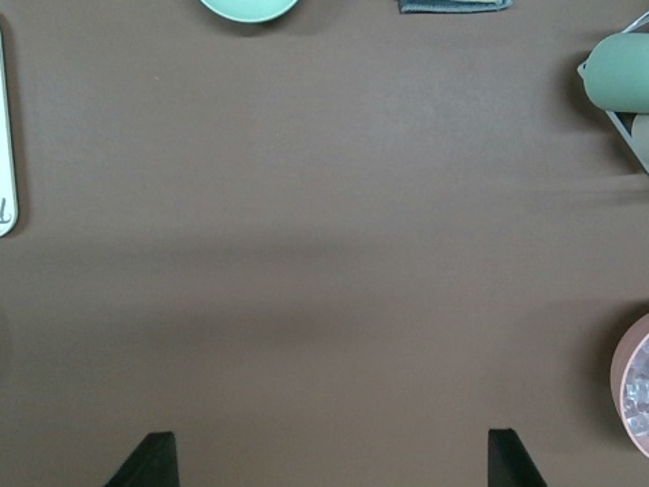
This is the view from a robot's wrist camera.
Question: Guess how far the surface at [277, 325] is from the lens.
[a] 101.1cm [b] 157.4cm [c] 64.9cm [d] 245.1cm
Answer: [c] 64.9cm

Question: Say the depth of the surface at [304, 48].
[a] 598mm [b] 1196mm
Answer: [a] 598mm

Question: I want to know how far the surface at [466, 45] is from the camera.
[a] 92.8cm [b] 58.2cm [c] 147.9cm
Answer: [b] 58.2cm

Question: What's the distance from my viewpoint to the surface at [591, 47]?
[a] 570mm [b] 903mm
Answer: [a] 570mm

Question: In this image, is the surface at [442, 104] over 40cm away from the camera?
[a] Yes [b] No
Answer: [a] Yes

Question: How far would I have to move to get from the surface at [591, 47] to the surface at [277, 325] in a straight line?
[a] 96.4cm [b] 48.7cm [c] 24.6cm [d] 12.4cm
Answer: [b] 48.7cm

